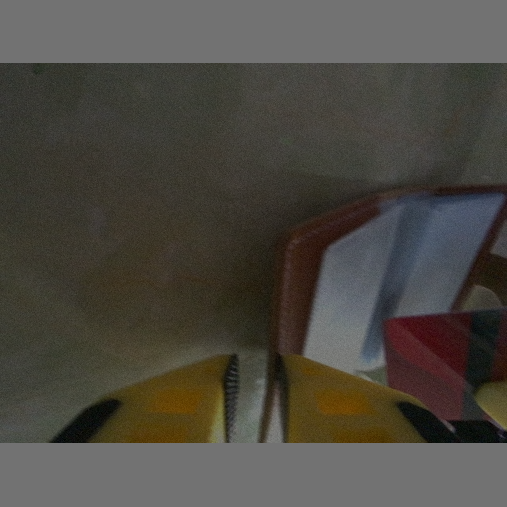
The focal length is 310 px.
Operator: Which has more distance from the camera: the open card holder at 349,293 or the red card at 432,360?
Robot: the red card
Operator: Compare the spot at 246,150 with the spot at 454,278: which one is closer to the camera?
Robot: the spot at 246,150
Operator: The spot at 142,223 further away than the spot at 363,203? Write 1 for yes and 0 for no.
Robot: 0
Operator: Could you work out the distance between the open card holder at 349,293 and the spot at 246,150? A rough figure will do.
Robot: ~3in
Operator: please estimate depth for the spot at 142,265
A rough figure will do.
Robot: ~3in
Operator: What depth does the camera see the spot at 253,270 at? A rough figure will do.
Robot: ~4in
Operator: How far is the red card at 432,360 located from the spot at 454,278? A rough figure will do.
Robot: ~2in
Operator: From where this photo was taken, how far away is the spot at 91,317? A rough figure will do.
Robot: ~3in
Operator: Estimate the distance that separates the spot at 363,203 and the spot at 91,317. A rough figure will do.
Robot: ~4in
